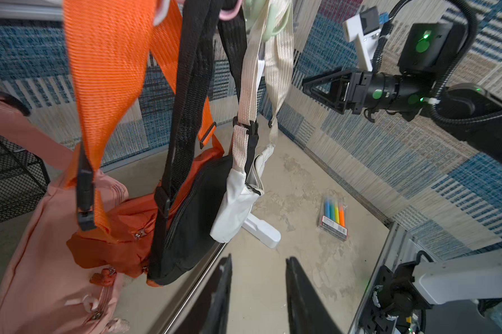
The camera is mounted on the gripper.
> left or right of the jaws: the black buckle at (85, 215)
Left.
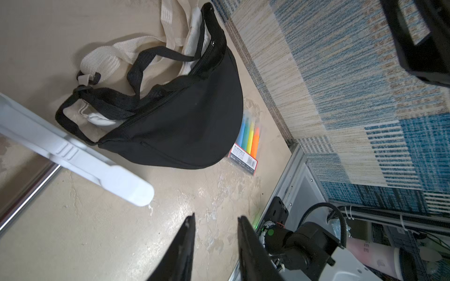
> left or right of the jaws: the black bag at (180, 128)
Left.
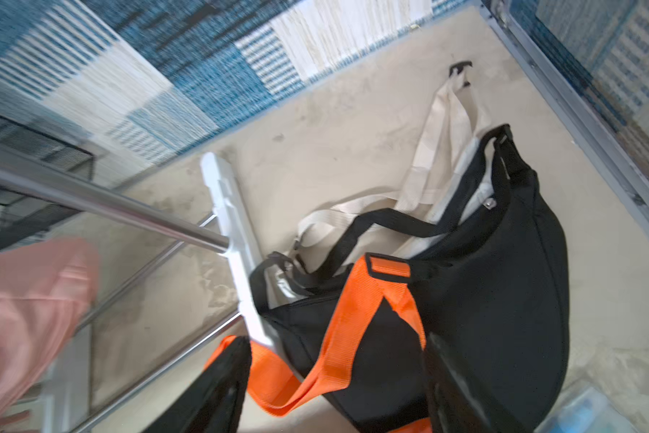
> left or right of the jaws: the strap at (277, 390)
Left.
